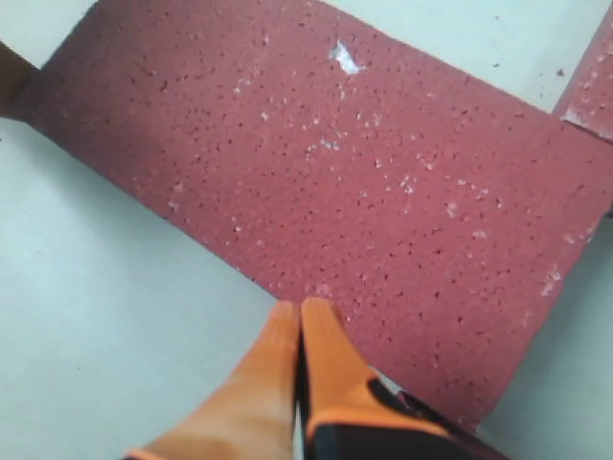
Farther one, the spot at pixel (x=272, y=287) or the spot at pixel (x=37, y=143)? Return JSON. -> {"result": "spot at pixel (x=37, y=143)"}
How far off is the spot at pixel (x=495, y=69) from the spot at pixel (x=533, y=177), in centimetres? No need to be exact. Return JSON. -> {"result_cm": 10}
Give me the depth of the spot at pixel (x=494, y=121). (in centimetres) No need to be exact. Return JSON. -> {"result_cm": 19}
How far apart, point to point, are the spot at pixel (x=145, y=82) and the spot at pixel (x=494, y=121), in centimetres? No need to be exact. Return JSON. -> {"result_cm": 15}
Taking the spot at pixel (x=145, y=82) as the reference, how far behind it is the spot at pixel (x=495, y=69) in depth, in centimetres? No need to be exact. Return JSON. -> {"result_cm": 4}
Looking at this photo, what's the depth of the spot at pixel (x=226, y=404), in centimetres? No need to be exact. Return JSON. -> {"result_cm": 7}
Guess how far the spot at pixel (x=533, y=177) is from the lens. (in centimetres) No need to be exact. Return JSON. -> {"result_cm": 18}
